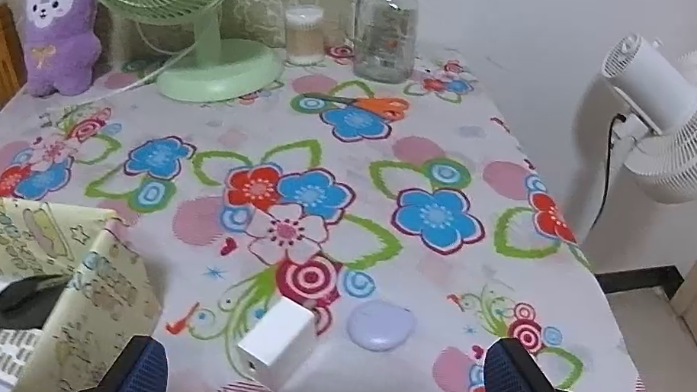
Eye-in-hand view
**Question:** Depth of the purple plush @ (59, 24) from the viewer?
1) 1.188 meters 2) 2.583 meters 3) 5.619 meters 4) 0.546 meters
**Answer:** 4

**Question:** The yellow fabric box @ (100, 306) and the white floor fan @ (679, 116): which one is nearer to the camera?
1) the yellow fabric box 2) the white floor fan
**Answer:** 1

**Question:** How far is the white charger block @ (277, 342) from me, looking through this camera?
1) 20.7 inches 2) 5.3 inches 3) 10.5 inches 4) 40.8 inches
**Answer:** 3

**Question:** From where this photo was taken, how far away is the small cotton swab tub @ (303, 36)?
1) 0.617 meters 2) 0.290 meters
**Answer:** 1

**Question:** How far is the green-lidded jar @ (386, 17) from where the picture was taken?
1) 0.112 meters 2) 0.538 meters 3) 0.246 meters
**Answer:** 2

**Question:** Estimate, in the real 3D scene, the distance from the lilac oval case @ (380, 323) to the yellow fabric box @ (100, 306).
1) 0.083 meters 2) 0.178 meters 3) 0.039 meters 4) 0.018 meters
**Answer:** 2

